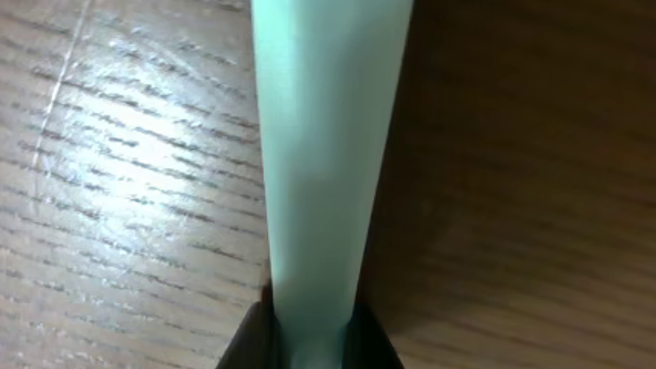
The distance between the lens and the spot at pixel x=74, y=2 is 0.072 m.
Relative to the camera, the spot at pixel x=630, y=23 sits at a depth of 0.069 m.
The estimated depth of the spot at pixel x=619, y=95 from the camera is 0.074 m.
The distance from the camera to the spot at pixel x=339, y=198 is 0.079 m.
